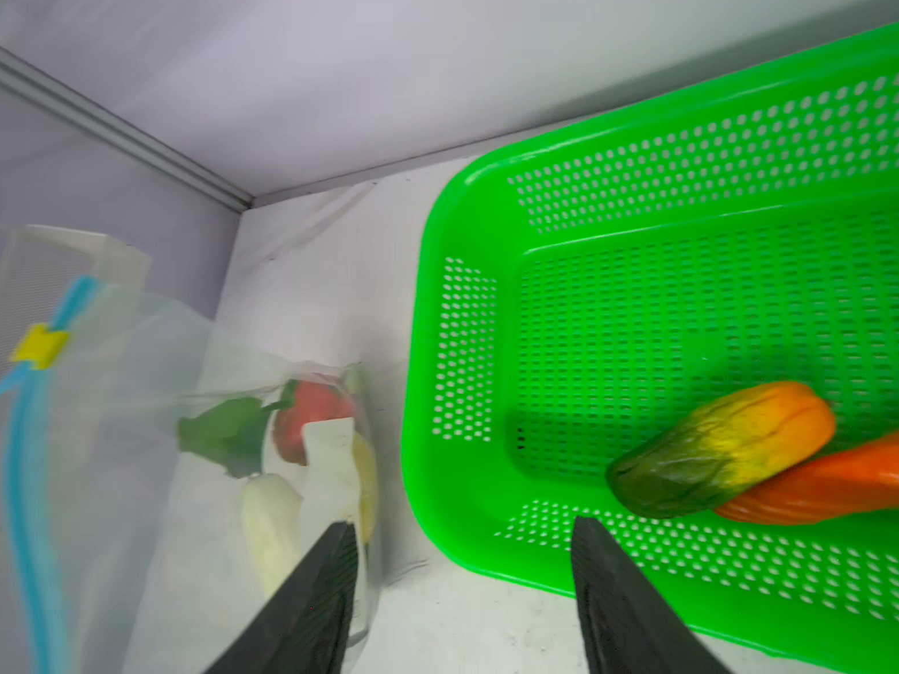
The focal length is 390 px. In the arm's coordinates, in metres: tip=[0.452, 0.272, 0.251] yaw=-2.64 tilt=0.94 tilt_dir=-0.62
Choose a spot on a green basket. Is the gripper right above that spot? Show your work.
Green basket: pixel (771, 225)
Where the gripper would land: (611, 493)
Error right in the image ≈ 0.126 m
Error up in the image ≈ 0.167 m
Image right, in the arm's axes = (cos(yaw), sin(yaw)) = (cos(-2.64), sin(-2.64)) = (-0.877, -0.481)
Image up, in the arm's axes = (-sin(yaw), cos(yaw)) = (0.481, -0.877)
Move = error right · image right + error up · image up = 0.126 · (-0.877, -0.481) + 0.167 · (0.481, -0.877) = (-0.030, -0.207) m
Target = tip + move = (0.452, 0.272) + (-0.030, -0.207) = (0.422, 0.065) m
Distance to move = √((-0.030)² + (-0.207)²) = 0.209 m
Lined up (within 0.02 m)? 0.209 ≥ 0.02, so no
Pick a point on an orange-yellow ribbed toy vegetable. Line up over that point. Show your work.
Orange-yellow ribbed toy vegetable: pixel (748, 436)
Where the gripper would land: (611, 493)
Error right in the image ≈ 0.080 m
Error up in the image ≈ 0.030 m
Image right, in the arm's axes = (cos(yaw), sin(yaw)) = (cos(-2.64), sin(-2.64)) = (-0.877, -0.481)
Image up, in the arm's axes = (-sin(yaw), cos(yaw)) = (0.481, -0.877)
Move = error right · image right + error up · image up = 0.080 · (-0.877, -0.481) + 0.030 · (0.481, -0.877) = (-0.056, -0.065) m
Target = tip + move = (0.452, 0.272) + (-0.056, -0.065) = (0.396, 0.207) m
Distance to move = √((-0.056)² + (-0.065)²) = 0.086 m
Lined up to begin with (within 0.02 m)? 0.086 ≥ 0.02, so no
